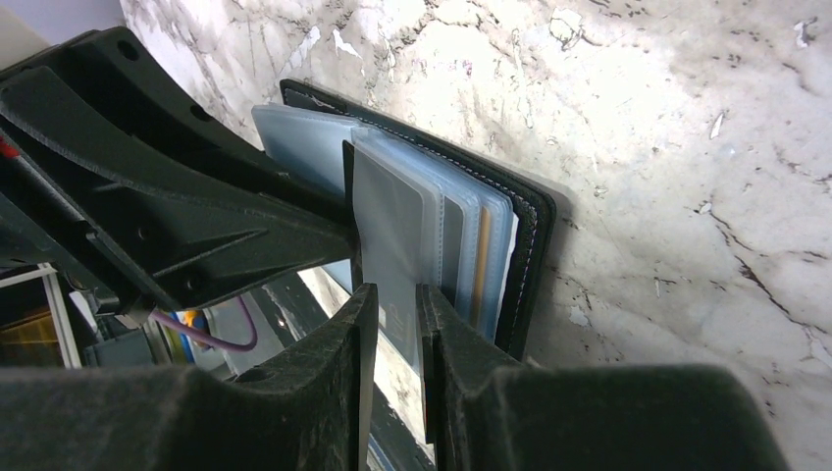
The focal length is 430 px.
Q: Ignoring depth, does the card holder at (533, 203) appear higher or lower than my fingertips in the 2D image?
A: higher
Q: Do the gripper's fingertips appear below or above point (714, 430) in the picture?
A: above
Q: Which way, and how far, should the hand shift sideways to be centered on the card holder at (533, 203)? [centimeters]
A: 3.6 cm to the right
